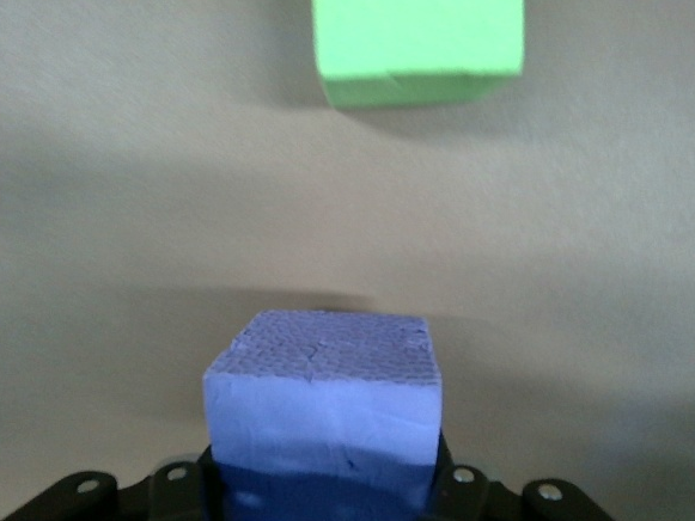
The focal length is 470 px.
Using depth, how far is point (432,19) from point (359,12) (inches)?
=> 0.8
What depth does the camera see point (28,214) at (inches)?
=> 7.9
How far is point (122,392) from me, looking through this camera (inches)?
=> 8.4
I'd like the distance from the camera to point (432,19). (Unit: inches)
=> 5.1
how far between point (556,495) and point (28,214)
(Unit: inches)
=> 8.6
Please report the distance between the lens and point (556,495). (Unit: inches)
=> 4.0
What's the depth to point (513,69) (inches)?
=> 5.2
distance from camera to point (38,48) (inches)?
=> 7.4
